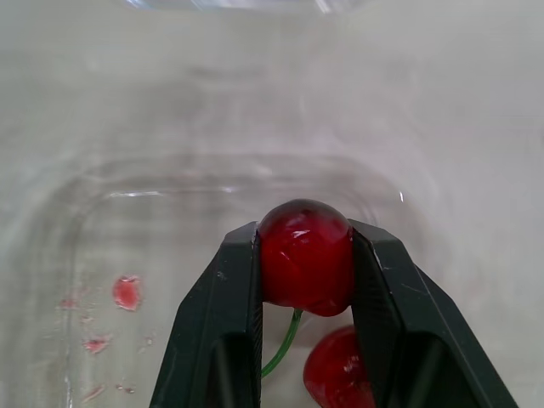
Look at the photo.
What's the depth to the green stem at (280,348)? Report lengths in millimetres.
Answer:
Approximately 102 mm
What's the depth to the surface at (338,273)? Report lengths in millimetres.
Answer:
Approximately 80 mm
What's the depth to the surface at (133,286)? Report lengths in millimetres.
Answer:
Approximately 107 mm
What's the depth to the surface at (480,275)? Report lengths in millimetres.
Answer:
Approximately 117 mm
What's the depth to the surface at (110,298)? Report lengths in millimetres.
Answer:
Approximately 106 mm
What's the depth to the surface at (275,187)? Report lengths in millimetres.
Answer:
Approximately 117 mm
